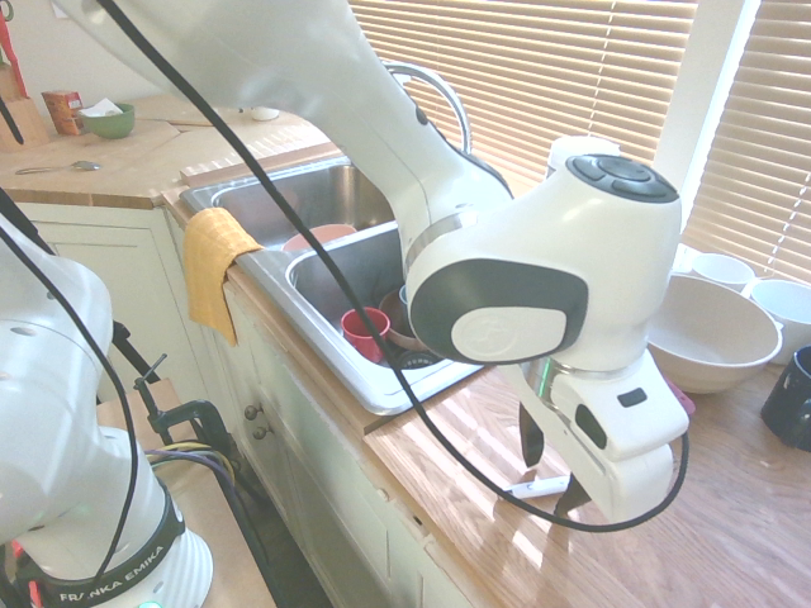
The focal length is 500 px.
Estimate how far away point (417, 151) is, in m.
0.362
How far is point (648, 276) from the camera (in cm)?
30.1
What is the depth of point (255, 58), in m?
0.217
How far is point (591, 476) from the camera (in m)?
0.391
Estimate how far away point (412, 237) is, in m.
0.352
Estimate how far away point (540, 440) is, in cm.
51.4
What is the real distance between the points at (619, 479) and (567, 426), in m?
0.070
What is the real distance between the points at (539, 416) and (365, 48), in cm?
33.0
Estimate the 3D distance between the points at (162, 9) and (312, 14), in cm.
6.2
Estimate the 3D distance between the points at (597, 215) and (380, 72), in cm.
16.4
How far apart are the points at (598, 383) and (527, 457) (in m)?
0.204
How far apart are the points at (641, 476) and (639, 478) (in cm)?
0.2
